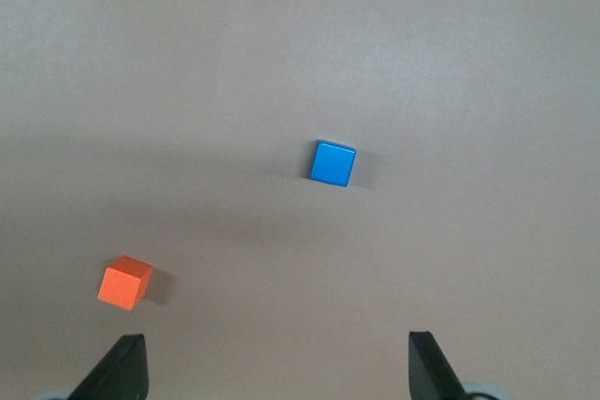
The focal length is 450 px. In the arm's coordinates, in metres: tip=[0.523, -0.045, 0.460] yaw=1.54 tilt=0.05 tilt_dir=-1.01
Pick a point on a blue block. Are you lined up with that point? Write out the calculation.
Blue block: at (333, 163)
Where the gripper would land: (310, 175)
Error right in the picture ≈ 0.031 m
Error up in the picture ≈ 0.016 m
Picture right, in the arm's axes = (cos(yaw), sin(yaw)) = (cos(1.54), sin(1.54)) = (0.031, 1.000)
Picture up, in the arm's axes = (-sin(yaw), cos(yaw)) = (-1.000, 0.031)
Move = error right × picture right + error up × picture up = 0.031 × (0.031, 1.000) + 0.016 × (-1.000, 0.031) = (-0.015, 0.031) m
New position = tip + move = (0.523, -0.045) + (-0.015, 0.031) = (0.508, -0.014) m
Length of the move = √((-0.015)² + 0.031²) = 0.034 m
Lined up (within 0.02 m)? 0.034 ≥ 0.02, so no
